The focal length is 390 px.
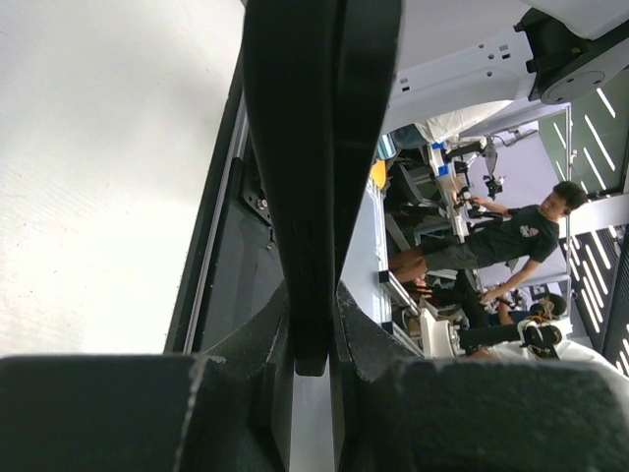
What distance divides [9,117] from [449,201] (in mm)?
3248

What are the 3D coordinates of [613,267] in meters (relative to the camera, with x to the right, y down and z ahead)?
(3.209, 0.279, 4.124)

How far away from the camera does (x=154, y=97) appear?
38.1 centimetres

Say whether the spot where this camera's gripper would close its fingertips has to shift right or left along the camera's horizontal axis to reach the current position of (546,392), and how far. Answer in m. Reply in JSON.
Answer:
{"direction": "right", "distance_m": 0.021}

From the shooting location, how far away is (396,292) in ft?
3.09

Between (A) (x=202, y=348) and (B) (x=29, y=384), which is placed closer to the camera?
(B) (x=29, y=384)

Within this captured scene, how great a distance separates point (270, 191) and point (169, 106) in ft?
1.26

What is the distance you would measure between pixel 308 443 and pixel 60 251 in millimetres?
362

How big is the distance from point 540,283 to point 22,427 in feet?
16.70

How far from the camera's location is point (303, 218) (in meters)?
0.07

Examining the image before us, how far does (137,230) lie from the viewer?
324mm

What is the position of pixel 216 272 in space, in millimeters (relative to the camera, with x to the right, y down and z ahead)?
(-104, 32, 401)

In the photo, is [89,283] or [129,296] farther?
[129,296]

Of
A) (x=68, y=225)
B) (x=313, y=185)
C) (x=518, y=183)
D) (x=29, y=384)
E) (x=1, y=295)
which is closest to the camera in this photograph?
(x=29, y=384)

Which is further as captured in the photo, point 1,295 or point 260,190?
point 260,190

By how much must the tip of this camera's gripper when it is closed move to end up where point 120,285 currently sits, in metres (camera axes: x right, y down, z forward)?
(-0.151, 0.017, 0.148)

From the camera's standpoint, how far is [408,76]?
42.9 cm

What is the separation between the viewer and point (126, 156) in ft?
1.09

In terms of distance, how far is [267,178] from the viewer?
0.211 feet

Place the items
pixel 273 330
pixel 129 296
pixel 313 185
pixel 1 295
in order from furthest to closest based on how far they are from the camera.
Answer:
pixel 129 296 > pixel 1 295 > pixel 273 330 > pixel 313 185

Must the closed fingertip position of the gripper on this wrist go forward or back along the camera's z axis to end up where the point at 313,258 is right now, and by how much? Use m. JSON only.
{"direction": "back", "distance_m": 0.067}

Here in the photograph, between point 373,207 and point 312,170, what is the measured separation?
97.0cm

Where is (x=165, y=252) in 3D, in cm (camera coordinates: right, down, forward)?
(-13.7, 0.9, 34.8)

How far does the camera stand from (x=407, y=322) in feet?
3.25

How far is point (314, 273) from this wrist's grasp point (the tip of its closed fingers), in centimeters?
6.3

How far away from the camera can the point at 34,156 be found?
261 millimetres

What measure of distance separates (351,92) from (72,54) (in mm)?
348
